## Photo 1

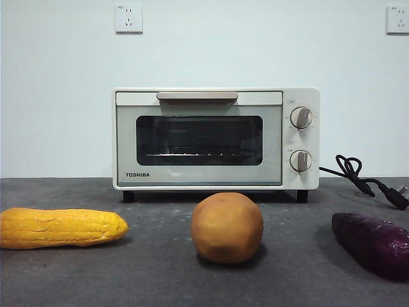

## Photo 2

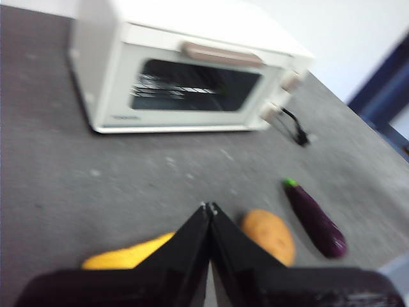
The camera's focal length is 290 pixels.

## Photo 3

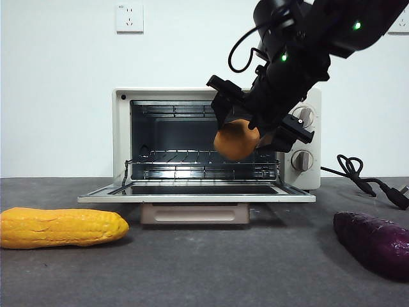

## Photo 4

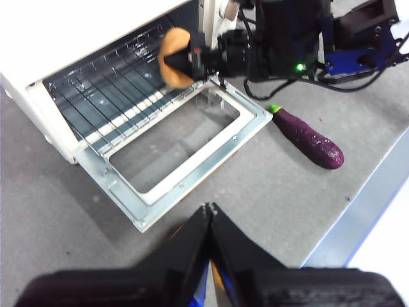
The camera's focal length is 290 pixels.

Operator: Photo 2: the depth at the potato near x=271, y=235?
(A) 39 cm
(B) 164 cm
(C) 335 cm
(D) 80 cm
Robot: A
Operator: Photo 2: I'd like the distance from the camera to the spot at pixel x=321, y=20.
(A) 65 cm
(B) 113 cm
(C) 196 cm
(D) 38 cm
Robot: B
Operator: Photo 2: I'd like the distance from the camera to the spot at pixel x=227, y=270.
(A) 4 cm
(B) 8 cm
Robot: B
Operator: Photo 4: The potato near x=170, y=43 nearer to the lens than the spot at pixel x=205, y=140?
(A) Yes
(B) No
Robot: A
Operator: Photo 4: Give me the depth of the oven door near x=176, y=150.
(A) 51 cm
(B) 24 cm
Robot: A
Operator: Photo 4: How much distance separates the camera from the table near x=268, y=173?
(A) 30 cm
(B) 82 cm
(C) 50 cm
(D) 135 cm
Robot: C
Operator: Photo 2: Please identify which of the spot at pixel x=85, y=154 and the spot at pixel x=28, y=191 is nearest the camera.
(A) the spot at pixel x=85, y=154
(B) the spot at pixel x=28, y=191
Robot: B
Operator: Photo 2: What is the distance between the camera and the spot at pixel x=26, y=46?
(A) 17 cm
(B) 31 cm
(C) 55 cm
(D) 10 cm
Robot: C
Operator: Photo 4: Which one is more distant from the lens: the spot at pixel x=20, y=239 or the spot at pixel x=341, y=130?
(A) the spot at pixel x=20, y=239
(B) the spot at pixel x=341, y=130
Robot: B
